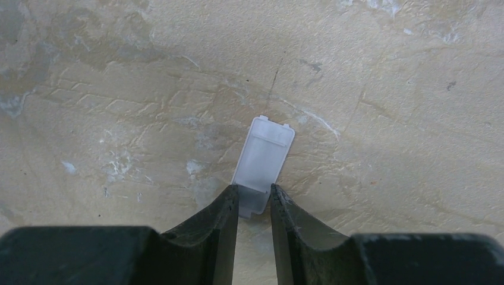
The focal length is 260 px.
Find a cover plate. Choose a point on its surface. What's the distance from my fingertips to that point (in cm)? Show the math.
Where the fingertips would meet: pixel (253, 191), depth ≈ 14.8 cm
Cover plate: pixel (264, 149), depth ≈ 14.6 cm
Ahead = object depth - fingertip depth = 14.6 - 14.8 = -0.2 cm
Right of the fingertips ≈ 0.6 cm
Down from the fingertips ≈ -2.4 cm
Total distance = sqrt(ahead^2 + right^2 + down^2) = sqrt((-0.2)^2 + 0.6^2 + (-2.4)^2) = 2.5 cm
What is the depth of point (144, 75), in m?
0.137
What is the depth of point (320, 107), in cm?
13.8
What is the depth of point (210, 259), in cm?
5.8
